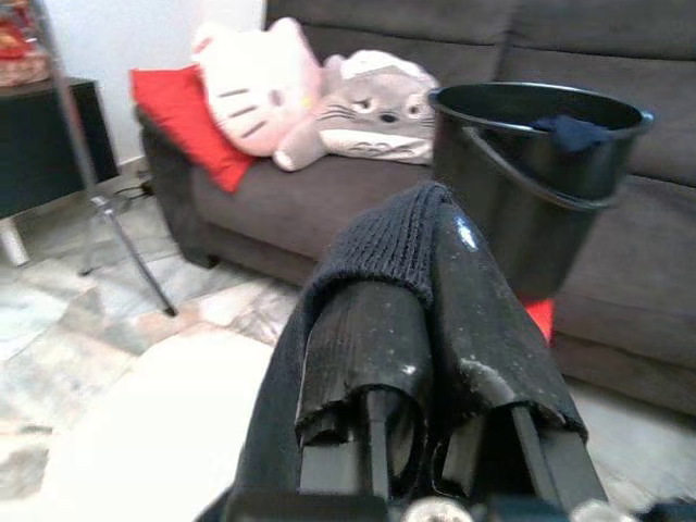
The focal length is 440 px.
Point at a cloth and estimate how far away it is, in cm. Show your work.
Pixel: (163, 95)
Endpoints: (151, 71), (248, 168)
Size in the image = sqrt((248 - 151)**2 + (168 - 71)**2) = 137 px
Physical size ~ 33.4 cm
Distance = focal length * physical size / size in the image = 440 * 33.4 / 137 = 107.3 cm
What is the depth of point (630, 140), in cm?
56.0
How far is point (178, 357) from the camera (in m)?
1.17
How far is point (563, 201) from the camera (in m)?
0.58
